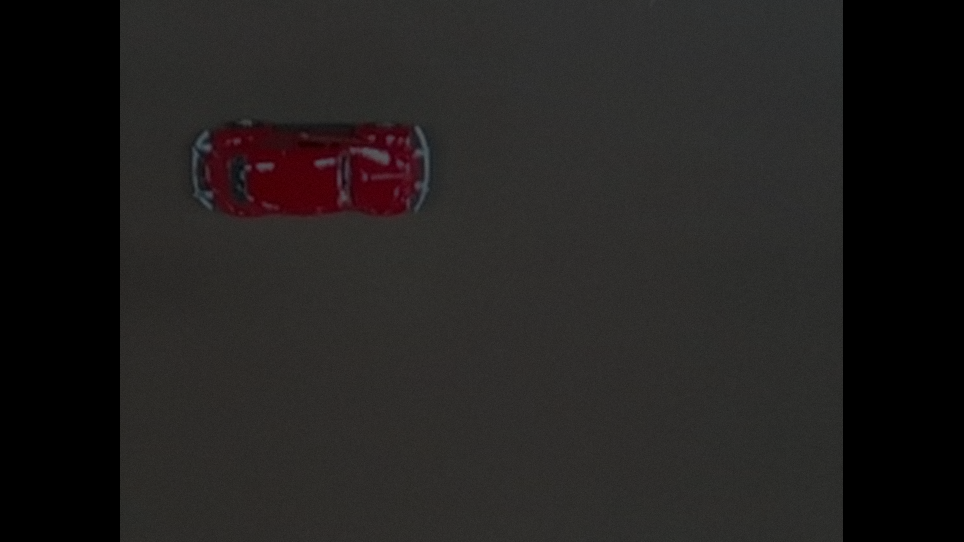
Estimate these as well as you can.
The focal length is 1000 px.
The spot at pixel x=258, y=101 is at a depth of 49 centimeters.
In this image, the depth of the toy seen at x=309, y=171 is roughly 48 centimeters.
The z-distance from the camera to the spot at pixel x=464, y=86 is 50 centimeters.
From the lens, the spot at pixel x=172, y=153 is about 49 centimeters away.
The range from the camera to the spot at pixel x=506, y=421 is 57 centimeters.
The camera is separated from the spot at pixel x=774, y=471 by 60 centimeters.
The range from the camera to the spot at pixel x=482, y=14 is 49 centimeters.
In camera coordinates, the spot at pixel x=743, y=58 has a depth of 52 centimeters.
